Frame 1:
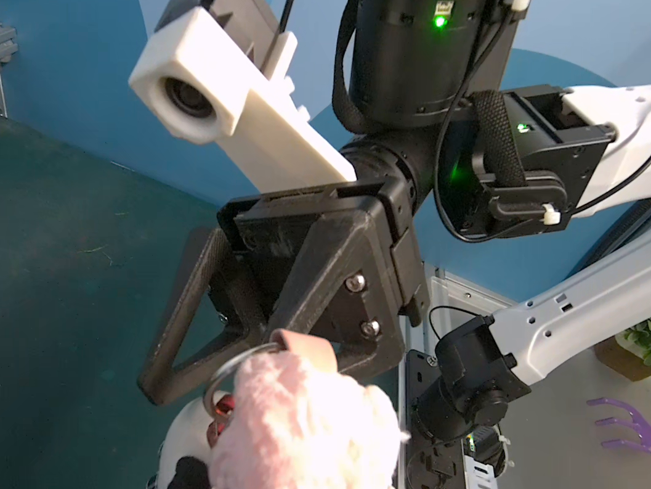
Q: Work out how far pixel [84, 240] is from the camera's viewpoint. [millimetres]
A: Depth: 494 mm.
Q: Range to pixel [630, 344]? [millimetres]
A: That's 672 mm.
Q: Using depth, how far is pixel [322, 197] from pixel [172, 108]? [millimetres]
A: It comes to 61 mm.
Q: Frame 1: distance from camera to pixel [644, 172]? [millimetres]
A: 268 mm, roughly.
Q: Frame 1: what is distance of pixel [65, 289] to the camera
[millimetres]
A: It's about 436 mm away.
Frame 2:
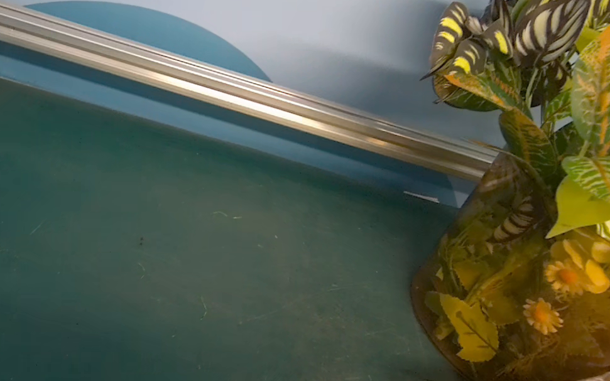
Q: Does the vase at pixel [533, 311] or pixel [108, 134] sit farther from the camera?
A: The more distant is pixel [108, 134].
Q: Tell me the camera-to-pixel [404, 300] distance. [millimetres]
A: 439 mm.
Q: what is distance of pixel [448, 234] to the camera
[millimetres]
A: Pixel [448, 234] sits about 431 mm away.
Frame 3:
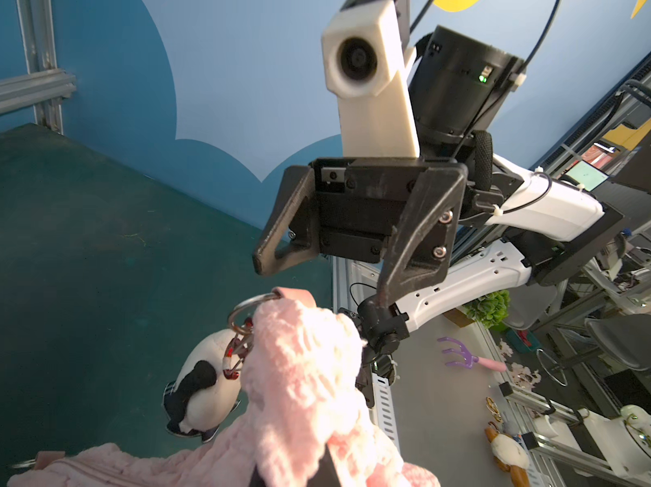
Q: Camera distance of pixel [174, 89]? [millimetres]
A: Approximately 549 mm.
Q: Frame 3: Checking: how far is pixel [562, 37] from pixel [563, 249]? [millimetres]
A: 333 mm
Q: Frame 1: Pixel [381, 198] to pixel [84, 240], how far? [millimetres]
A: I'd say 465 mm.
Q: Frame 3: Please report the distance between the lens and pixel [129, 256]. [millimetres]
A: Estimated at 426 mm.
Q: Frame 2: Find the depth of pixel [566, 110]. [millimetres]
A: Around 296 mm.
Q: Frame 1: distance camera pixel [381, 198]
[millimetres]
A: It's about 158 mm away.
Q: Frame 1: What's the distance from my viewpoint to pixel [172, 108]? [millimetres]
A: 141 mm.
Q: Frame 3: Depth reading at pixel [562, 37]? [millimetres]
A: 509 mm.
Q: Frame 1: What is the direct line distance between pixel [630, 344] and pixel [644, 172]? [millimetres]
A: 528 mm or so.
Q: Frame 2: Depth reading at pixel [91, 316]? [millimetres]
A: 294 mm.
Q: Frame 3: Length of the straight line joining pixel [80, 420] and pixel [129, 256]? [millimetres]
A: Just about 237 mm.
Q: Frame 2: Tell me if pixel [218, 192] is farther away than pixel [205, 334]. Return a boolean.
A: True
